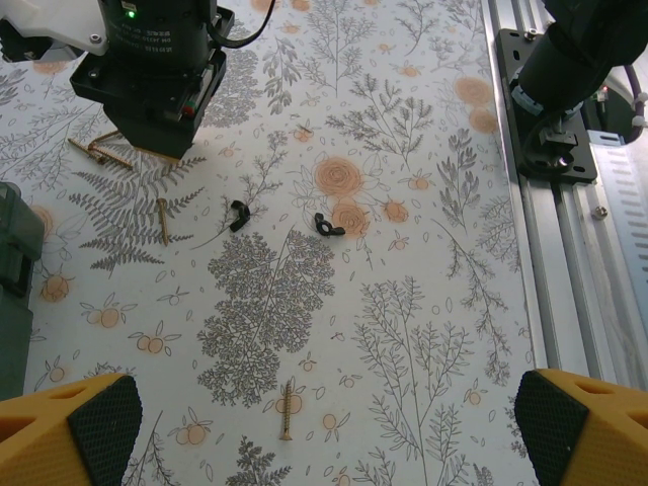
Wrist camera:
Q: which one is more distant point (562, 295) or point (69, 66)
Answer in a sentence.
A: Of point (562, 295) and point (69, 66), the one with the larger depth is point (69, 66).
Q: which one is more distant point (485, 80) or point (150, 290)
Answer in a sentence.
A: Of point (485, 80) and point (150, 290), the one with the larger depth is point (485, 80).
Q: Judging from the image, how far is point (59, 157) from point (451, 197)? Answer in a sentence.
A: The vector from point (59, 157) to point (451, 197) has a length of 320 millimetres.
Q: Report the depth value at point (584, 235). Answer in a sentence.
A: The distance between the camera and point (584, 235) comes out to 328 millimetres.
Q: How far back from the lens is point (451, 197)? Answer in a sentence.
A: The distance between the camera and point (451, 197) comes out to 333 millimetres.
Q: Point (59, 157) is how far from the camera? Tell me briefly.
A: The picture puts point (59, 157) at a depth of 316 millimetres.
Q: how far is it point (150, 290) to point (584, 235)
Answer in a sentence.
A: Point (584, 235) lies at a distance from point (150, 290) of about 343 millimetres.
